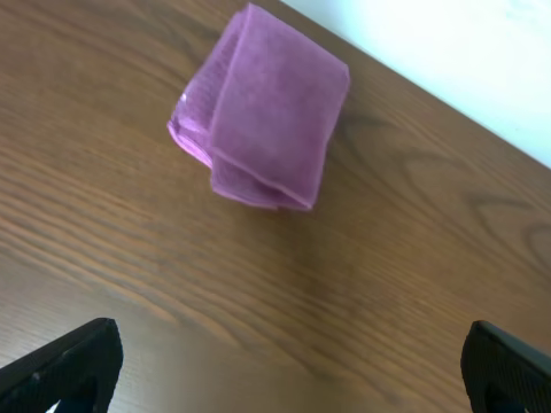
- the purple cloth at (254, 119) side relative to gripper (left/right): left
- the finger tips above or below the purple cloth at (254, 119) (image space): below
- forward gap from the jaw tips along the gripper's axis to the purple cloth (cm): 23.7
